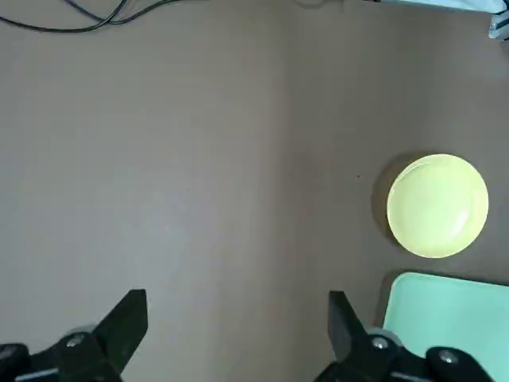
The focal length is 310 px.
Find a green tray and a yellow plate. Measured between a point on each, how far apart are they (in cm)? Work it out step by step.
Green tray: at (433, 310), depth ~ 57.4 cm
Yellow plate: at (437, 200), depth ~ 55.4 cm
Gap in the image plane ~ 20.7 cm
Depth gap = 57.4 - 55.4 = 2.0 cm
Distance = sqrt(gap in the image plane**2 + depth gap**2) = sqrt(20.7**2 + 2.0**2) = 20.8 cm
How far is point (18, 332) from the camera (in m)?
0.546
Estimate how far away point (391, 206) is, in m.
0.546
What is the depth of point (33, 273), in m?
0.538
